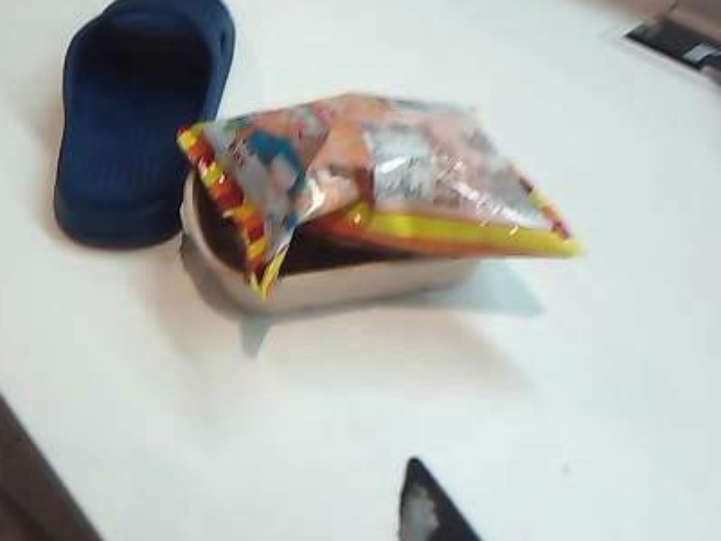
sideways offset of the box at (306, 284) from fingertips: 2.2 cm right
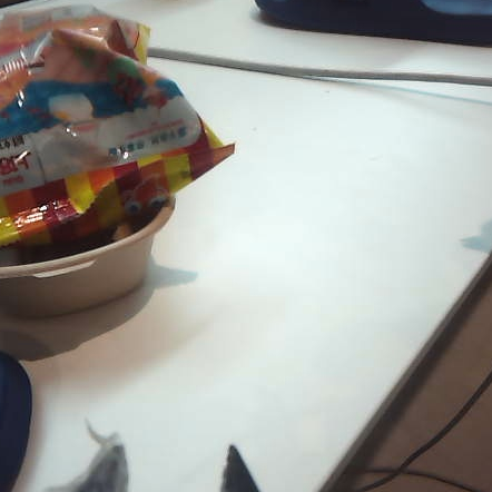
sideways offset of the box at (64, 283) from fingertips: 5.9 cm left
